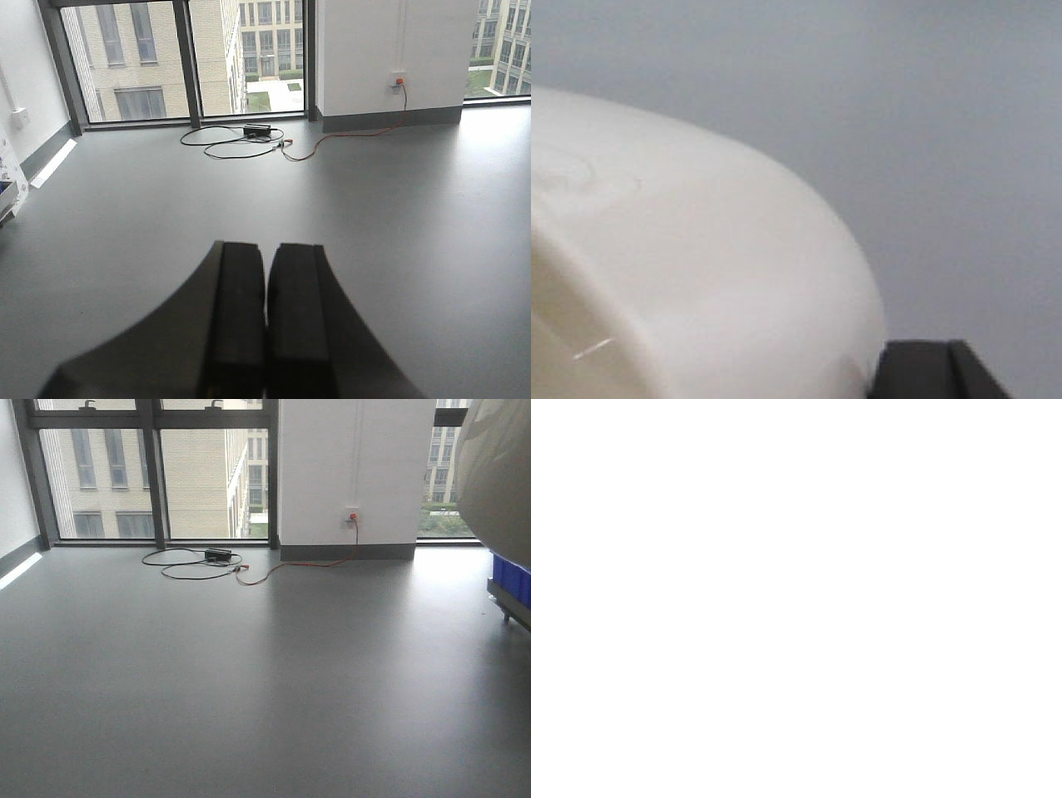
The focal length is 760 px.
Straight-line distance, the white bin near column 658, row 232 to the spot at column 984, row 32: 59.9 inches.
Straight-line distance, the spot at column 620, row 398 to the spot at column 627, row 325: 3.7 inches.
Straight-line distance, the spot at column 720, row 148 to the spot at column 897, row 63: 55.3 inches.
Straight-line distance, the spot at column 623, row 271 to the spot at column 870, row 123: 53.2 inches.
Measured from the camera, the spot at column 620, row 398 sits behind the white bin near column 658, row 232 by 2.9 inches.
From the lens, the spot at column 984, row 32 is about 59.7 inches away.
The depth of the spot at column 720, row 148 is 5.1 inches.
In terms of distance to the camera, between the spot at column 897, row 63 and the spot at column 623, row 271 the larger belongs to the spot at column 897, row 63.
